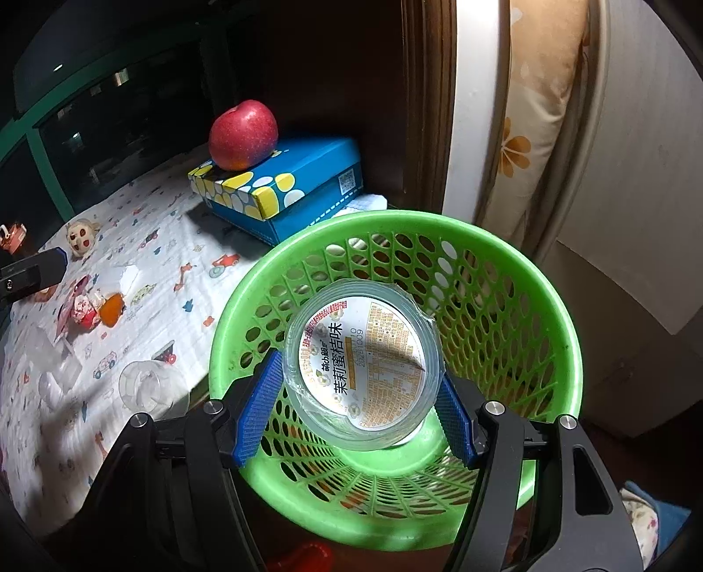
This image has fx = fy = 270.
the point at (415, 358) to the green basket at (567, 326) dist:
15.5 cm
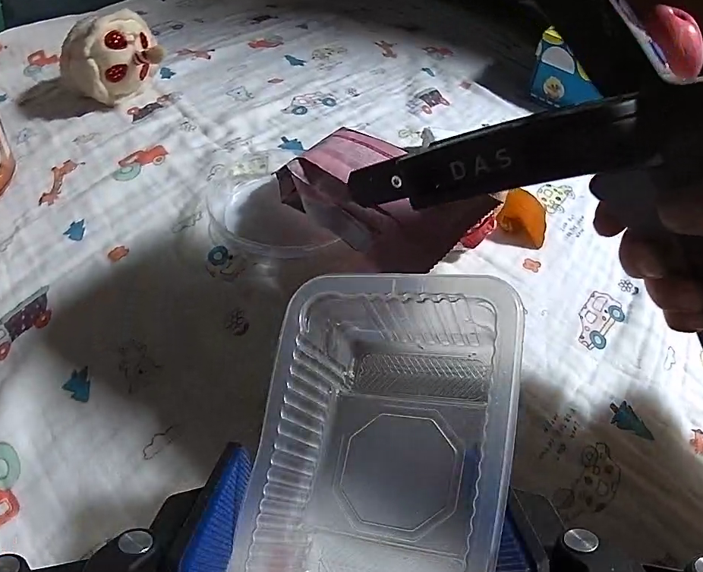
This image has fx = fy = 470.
the point at (29, 386) to the point at (461, 546) dist:
21.0 cm
